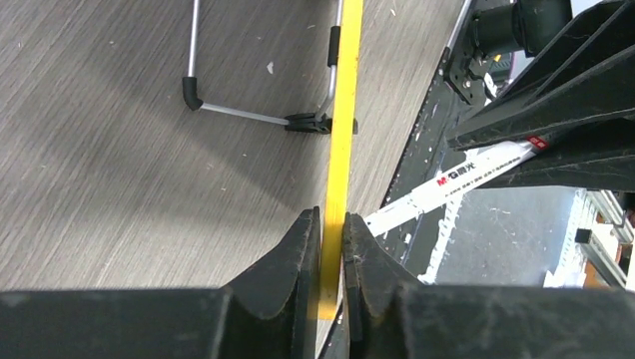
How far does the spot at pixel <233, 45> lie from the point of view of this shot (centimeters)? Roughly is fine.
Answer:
Approximately 36 centimeters.
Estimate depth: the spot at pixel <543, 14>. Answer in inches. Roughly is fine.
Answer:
Approximately 19 inches.
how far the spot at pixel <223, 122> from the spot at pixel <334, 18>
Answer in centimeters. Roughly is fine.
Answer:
Approximately 17 centimeters.
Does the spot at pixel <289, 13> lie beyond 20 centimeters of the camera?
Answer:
Yes.
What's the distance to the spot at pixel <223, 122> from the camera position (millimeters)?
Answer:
Approximately 361 millimeters.
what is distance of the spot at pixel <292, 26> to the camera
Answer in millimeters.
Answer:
Approximately 400 millimeters.
